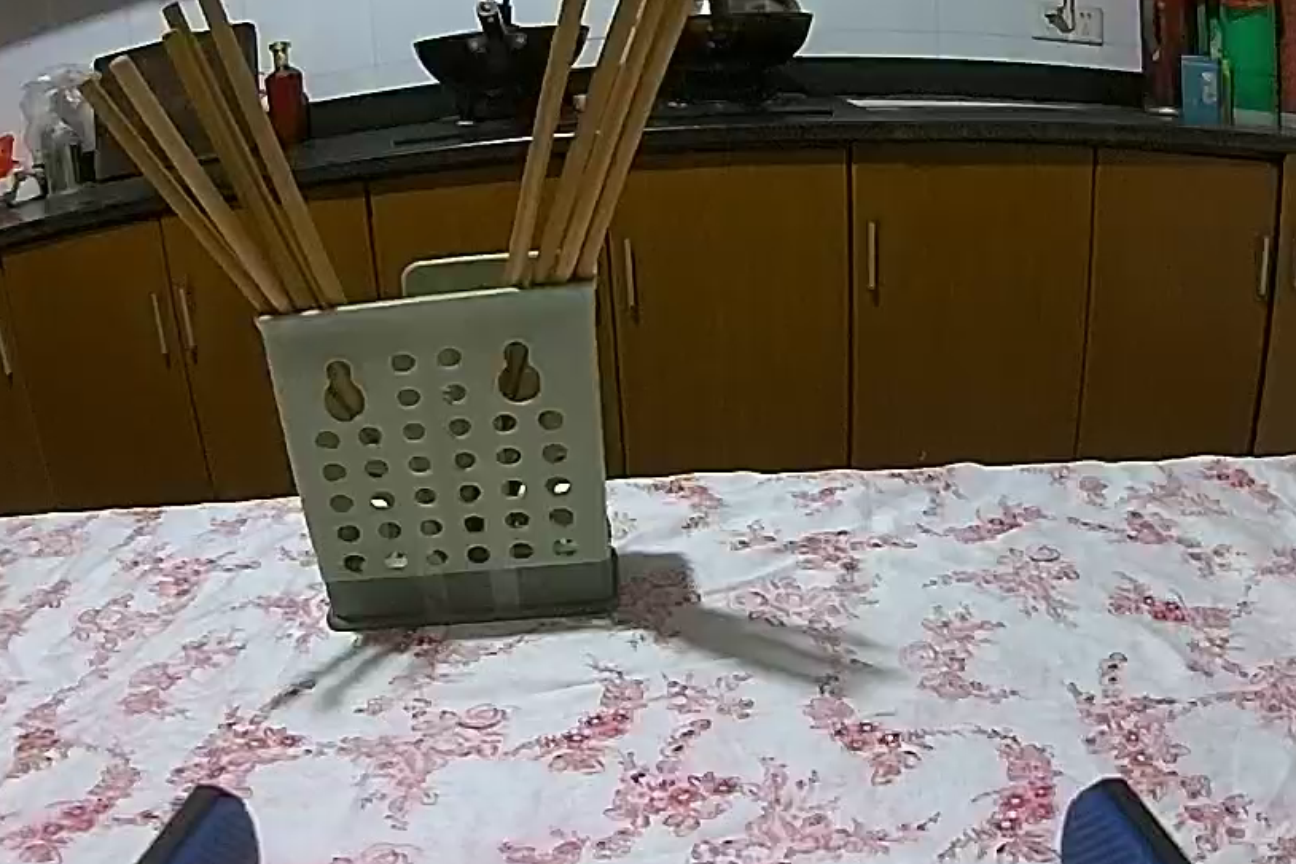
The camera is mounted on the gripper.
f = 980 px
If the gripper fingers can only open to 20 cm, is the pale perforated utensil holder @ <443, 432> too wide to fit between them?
No
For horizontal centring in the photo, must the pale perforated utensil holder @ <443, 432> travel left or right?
right
